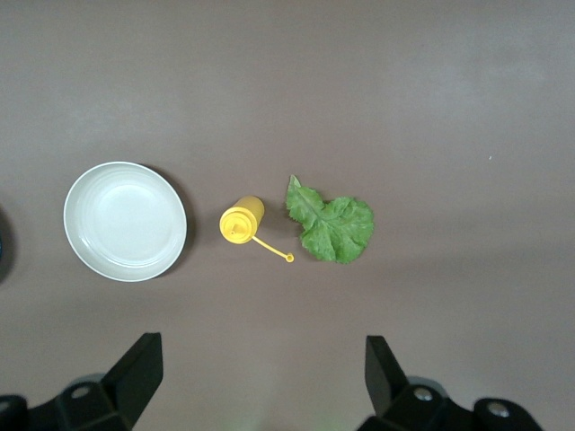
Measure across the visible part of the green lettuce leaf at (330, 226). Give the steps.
Actual span ≈ 14.0 cm
Opposite edges: (288, 210), (367, 240)
Span in the image = √((367 − 288)² + (240 − 210)²) = 85 px
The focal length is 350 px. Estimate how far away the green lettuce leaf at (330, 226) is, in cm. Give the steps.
Distance = focal length × actual span / span in the image = 350 × 14.0 / 85 = 57.6 cm
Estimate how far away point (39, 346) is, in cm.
62.5
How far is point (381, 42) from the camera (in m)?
0.525
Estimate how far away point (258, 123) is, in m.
0.549
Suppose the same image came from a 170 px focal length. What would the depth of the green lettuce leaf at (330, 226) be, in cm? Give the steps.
Distance = focal length × actual span / span in the image = 170 × 14.0 / 85 = 28.0 cm
